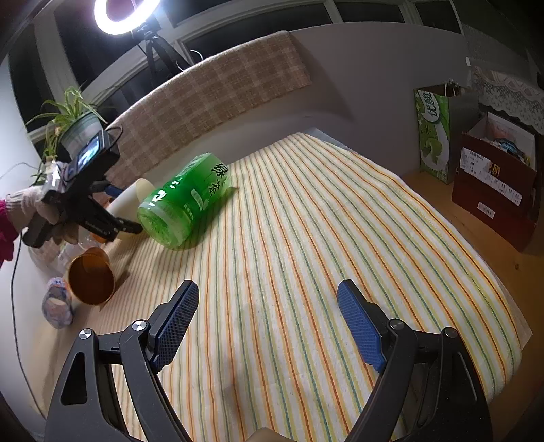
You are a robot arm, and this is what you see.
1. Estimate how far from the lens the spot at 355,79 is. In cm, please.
about 32.8 cm
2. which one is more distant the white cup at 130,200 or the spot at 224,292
the white cup at 130,200
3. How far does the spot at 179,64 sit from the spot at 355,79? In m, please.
about 0.926 m
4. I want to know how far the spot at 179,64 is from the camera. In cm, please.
about 75.7 cm
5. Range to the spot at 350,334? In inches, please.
about 3.8 in
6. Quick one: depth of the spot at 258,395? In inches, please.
about 3.4 in
